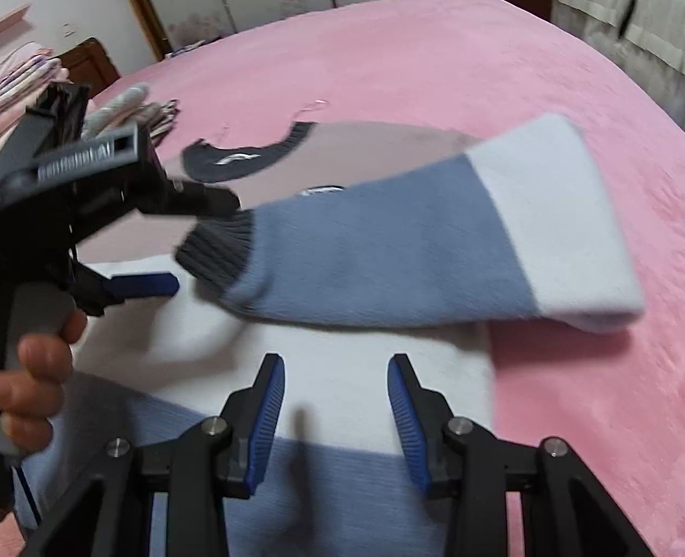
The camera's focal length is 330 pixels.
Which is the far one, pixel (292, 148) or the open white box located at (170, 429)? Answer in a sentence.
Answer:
I can't find the open white box in this picture.
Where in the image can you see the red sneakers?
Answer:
I can't tell, because I don't see any red sneakers.
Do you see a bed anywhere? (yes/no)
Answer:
yes
